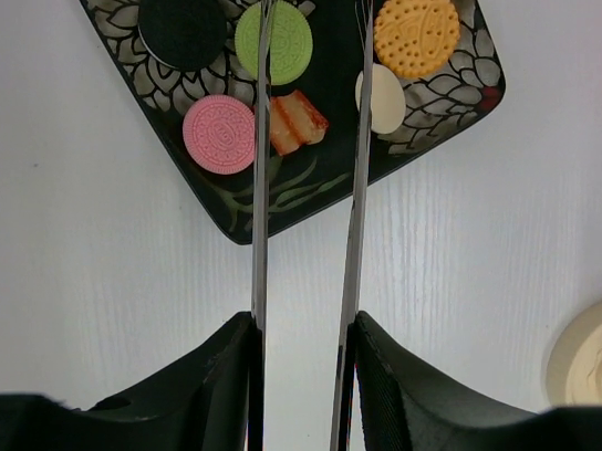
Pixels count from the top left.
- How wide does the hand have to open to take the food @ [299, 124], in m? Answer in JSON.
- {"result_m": 0.030}
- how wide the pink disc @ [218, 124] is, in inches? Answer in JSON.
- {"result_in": 1.5}
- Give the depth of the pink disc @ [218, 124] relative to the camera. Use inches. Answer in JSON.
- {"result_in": 9.5}
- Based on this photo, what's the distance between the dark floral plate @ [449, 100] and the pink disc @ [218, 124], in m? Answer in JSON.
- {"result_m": 0.137}
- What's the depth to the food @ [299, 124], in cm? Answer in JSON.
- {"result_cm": 24.9}
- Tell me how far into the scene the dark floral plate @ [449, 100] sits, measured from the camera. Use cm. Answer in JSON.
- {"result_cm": 25.6}
